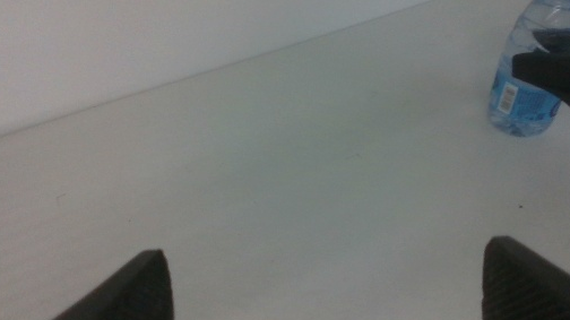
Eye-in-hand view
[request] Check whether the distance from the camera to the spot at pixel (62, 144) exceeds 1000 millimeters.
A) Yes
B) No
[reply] B) No
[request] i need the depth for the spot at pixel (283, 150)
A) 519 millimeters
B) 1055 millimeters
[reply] A) 519 millimeters
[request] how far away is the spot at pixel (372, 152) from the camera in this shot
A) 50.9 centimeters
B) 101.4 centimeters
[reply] A) 50.9 centimeters
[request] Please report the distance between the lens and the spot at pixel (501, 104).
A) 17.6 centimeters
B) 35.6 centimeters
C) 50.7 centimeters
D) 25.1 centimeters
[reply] C) 50.7 centimeters
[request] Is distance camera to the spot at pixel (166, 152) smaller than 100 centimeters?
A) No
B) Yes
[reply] B) Yes
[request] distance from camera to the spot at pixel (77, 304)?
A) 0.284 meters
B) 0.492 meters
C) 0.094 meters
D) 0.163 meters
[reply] C) 0.094 meters
